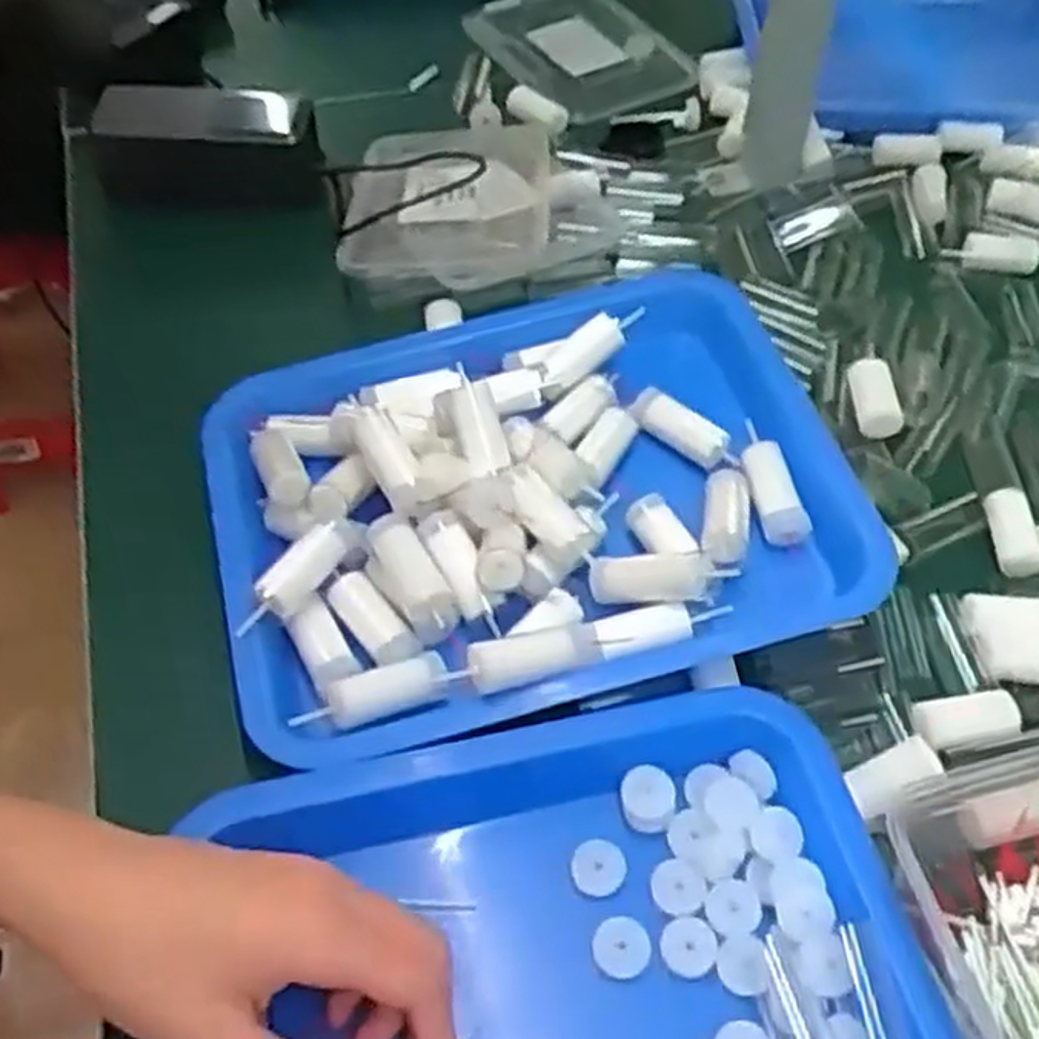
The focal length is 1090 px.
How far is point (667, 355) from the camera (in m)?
0.484
